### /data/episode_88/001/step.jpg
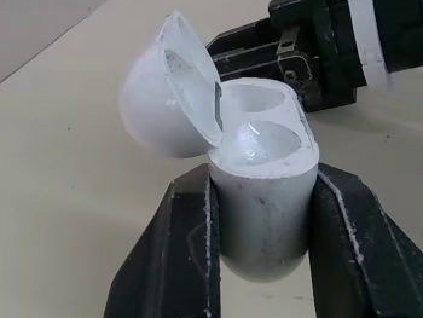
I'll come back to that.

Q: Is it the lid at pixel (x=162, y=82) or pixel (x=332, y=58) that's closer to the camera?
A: The lid at pixel (x=162, y=82).
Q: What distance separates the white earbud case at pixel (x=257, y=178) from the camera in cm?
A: 7.8 cm.
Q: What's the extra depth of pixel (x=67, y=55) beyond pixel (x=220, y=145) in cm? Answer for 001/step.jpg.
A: 22.2 cm.
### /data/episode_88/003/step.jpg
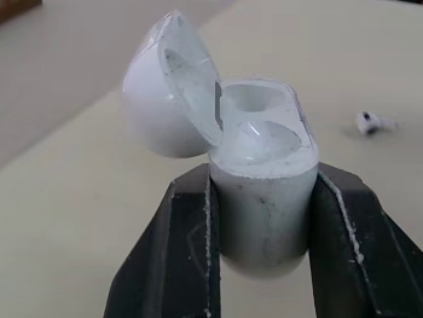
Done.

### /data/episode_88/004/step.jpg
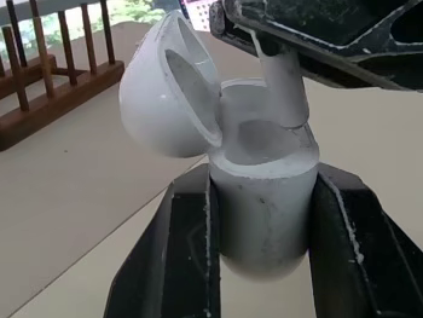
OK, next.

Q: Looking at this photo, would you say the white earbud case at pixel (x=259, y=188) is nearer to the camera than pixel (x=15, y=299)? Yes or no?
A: Yes.
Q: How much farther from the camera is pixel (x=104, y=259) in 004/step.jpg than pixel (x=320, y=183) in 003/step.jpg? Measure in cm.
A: 18.5 cm.
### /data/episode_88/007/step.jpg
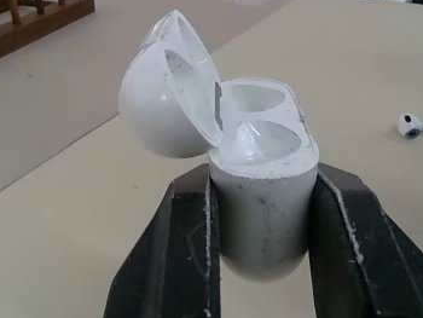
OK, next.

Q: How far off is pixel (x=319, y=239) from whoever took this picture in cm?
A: 8.3 cm.
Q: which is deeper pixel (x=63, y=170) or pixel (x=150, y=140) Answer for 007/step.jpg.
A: Pixel (x=63, y=170).
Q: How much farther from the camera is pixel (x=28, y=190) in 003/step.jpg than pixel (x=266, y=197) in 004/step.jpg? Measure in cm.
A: 18.0 cm.
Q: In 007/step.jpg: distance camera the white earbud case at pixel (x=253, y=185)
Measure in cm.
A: 8.1 cm.
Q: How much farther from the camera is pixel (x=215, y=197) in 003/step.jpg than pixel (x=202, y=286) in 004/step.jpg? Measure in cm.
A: 2.1 cm.
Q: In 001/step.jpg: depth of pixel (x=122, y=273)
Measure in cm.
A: 6.9 cm.
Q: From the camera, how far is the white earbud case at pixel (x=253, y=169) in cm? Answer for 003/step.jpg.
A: 8.1 cm.
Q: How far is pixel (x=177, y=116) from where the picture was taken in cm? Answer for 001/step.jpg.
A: 8.3 cm.
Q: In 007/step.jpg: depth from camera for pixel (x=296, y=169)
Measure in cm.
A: 8.2 cm.
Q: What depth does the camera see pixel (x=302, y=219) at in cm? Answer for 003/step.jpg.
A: 8.7 cm.
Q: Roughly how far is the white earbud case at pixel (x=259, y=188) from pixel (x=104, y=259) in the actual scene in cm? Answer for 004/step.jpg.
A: 20.9 cm.
